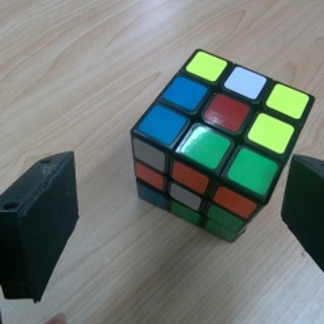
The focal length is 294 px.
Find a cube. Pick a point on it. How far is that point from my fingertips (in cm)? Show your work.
Where the fingertips would meet: pixel (178, 181), depth: about 11.4 cm
Cube: pixel (219, 145), depth: about 11.0 cm
Ahead = object depth - fingertip depth = 11.0 - 11.4 = -0.4 cm
Right of the fingertips: about 1.5 cm
Down from the fingertips: about -1.4 cm
Total distance = sqrt(ahead^2 + right^2 + down^2) = sqrt((-0.4)^2 + 1.5^2 + (-1.4)^2) = 2.1 cm
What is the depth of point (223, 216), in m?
0.12
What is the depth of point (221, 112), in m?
0.12
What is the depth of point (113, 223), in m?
0.15
